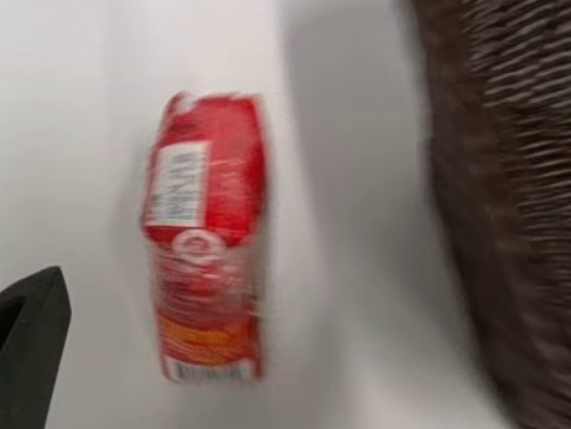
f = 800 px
What's the z-distance of the milk from the camera in inches? Round it. Digits only. 8
Whats the length of the milk
Use inches. Round it. Digits only. 3
Check whether the milk measures more than 0.49 inches from side to side. Return a boolean. True
